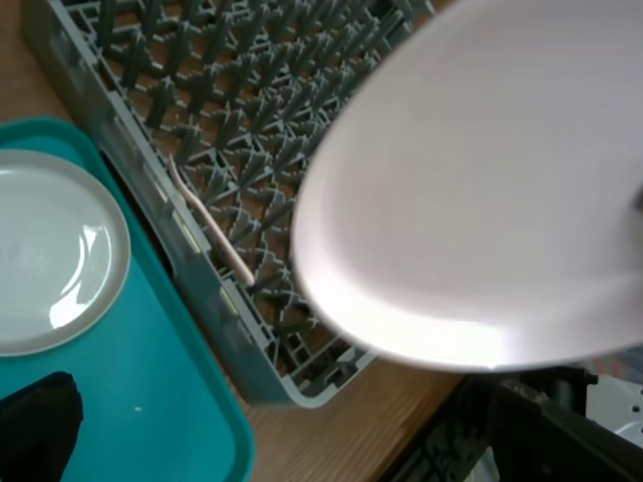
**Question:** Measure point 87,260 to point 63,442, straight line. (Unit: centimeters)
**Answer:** About 35.6 cm.

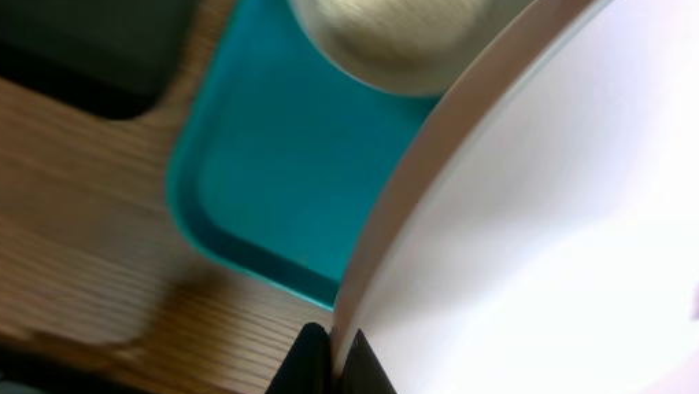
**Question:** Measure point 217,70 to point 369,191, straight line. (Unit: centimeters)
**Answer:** About 11.1 cm.

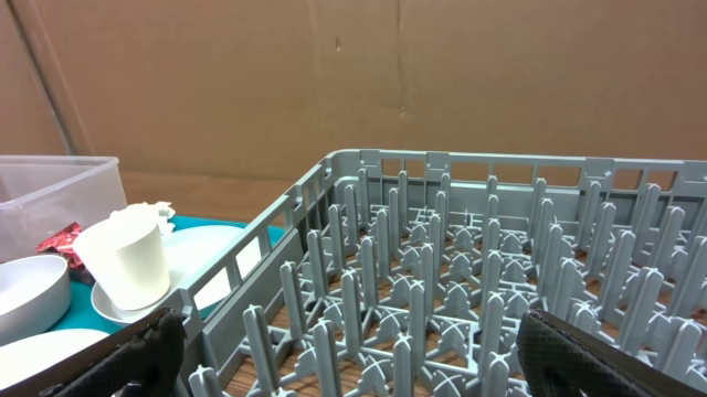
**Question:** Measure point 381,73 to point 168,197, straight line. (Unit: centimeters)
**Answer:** About 45.5 cm.

